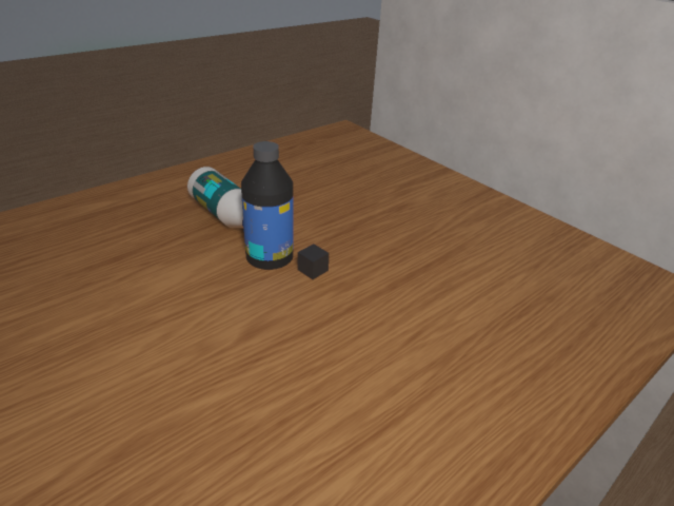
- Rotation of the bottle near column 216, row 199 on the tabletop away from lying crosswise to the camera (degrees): 49°
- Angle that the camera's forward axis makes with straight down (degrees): 55°
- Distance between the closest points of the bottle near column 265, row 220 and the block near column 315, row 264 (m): 0.017 m
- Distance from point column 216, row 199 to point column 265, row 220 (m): 0.134 m
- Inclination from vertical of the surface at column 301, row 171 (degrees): 90°
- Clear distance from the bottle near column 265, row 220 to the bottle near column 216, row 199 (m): 0.007 m
